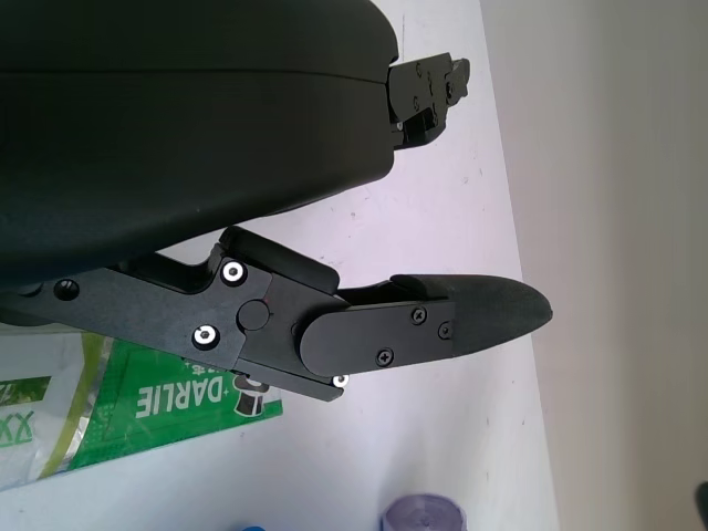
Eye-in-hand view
| distance camera to the surface at (474, 446) (inches) | 11.2 |
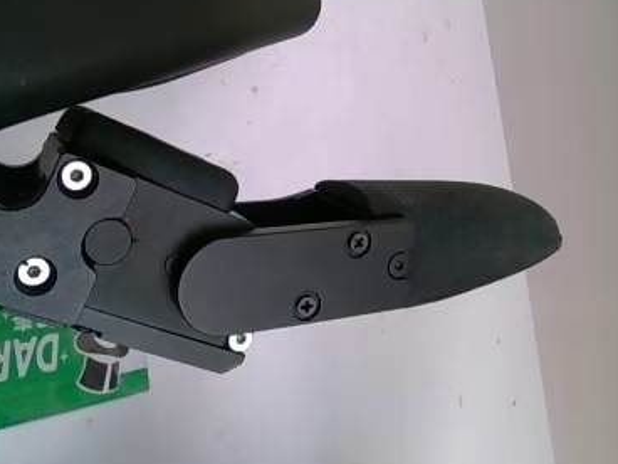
| distance camera to the surface at (544, 330) (inches) | 18.0 |
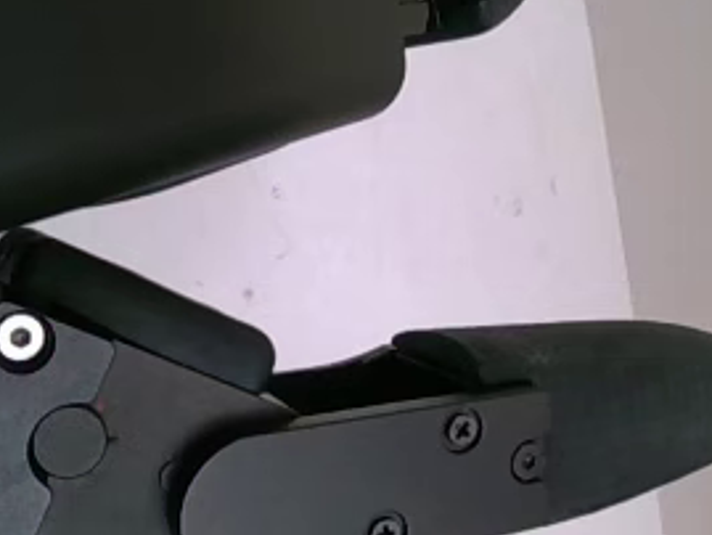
| distance camera to the surface at (469, 67) (inches) | 11.9 |
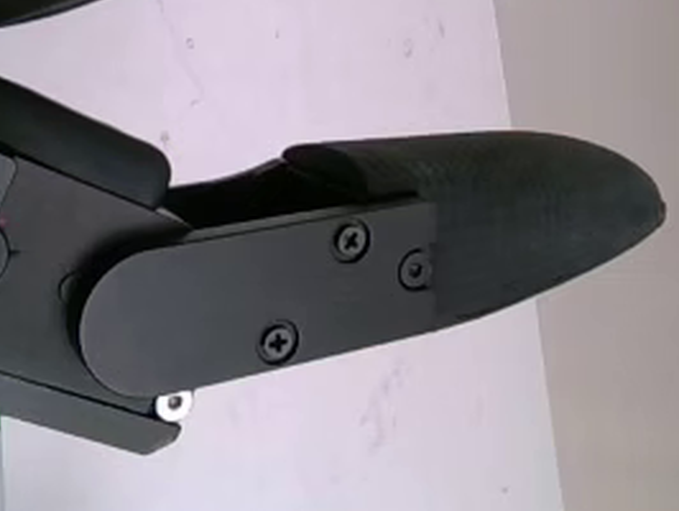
| distance camera to the surface at (205, 136) (inches) | 9.0 |
